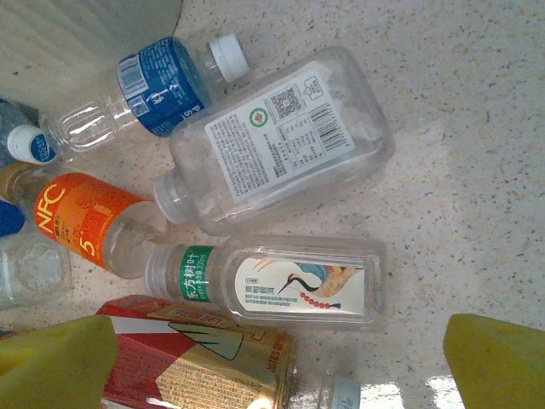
the orange-label bottle at [77, 209] from gripper fingertips (cm) = 20
the orange NFC bottle at [99, 221] separation from fingertips (cm) = 17
